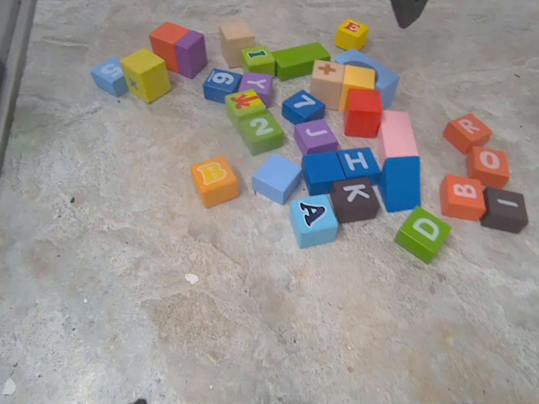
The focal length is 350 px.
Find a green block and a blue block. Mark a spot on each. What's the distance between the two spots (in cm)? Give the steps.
Green block: at (424, 232), depth ≈ 26.2 cm
Blue block: at (313, 219), depth ≈ 25.7 cm
Difference across the image ≈ 8.4 cm
Depth difference = 26.2 - 25.7 = 0.5 cm
Straight-line distance = √(difference across the image² + depth difference²) = √(8.4² + 0.5²) = 8.4 cm
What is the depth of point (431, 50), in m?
0.44
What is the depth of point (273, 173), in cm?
28.4
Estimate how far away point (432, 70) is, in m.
0.41
